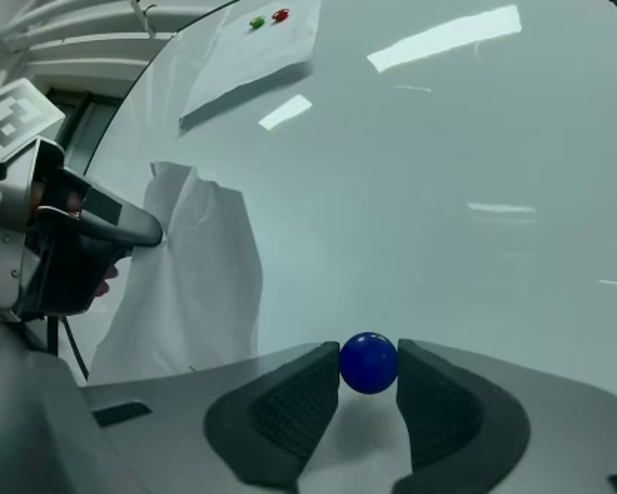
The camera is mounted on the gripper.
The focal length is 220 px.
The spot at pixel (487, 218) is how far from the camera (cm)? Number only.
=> 10.1
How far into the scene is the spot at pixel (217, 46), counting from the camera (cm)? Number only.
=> 32.2
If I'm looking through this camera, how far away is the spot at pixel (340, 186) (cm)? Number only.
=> 14.9
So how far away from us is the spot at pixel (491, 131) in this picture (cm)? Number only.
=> 10.6
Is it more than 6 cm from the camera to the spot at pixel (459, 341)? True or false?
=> True.
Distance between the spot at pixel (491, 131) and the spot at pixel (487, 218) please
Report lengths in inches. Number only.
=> 2.6
